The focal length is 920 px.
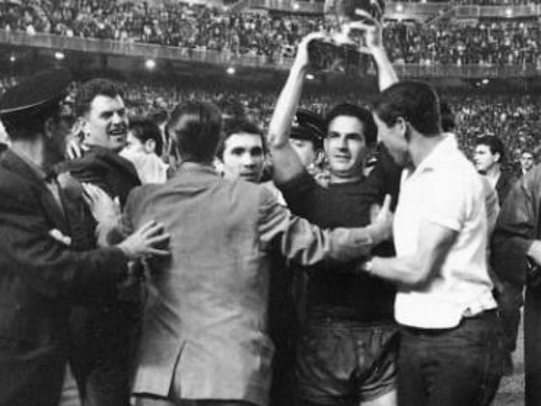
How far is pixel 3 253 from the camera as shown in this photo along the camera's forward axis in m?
3.34

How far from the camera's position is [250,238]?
11.9ft

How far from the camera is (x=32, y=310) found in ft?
11.1

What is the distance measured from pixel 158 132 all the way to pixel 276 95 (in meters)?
40.7

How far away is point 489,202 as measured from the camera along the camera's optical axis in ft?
16.4

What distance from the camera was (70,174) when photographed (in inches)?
173

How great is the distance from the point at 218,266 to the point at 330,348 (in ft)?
2.09

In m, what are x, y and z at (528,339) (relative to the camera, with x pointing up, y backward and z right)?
(-0.62, -4.13, 1.18)

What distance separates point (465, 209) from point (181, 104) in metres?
1.27

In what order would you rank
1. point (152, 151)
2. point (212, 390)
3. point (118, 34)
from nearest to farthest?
point (212, 390), point (152, 151), point (118, 34)

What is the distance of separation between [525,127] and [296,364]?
129ft

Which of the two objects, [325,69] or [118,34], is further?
[118,34]

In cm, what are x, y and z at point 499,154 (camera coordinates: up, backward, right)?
(41, -766, 193)

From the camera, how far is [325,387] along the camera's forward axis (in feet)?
12.6

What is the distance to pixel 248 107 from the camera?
43.4m

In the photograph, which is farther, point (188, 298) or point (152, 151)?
point (152, 151)

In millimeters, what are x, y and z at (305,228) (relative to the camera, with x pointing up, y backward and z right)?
(-103, -3674, 141)

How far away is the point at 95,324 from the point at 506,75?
4244 cm

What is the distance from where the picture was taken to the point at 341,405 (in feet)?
12.6

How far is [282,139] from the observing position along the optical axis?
423 cm

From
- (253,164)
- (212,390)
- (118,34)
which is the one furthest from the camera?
(118,34)

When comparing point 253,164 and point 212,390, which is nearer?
point 212,390

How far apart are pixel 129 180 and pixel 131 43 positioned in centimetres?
3810
